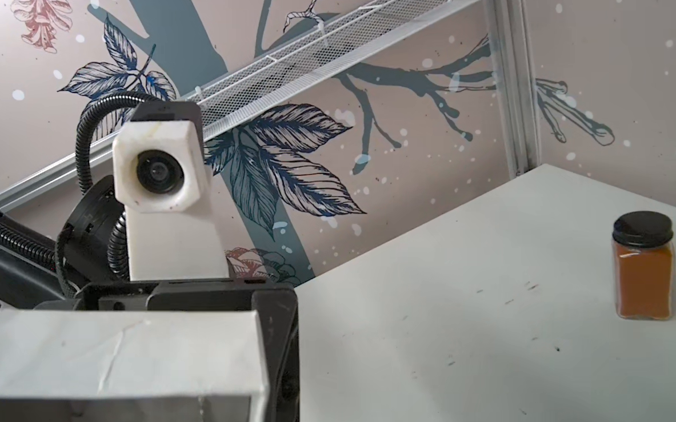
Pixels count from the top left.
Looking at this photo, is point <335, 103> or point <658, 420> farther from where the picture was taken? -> Point <335, 103> is farther.
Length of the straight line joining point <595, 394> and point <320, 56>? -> Close to 526 mm.
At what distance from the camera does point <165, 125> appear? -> Looks like 147 mm.
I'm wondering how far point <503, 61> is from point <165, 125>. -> roughly 747 mm
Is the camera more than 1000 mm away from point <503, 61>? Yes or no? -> no
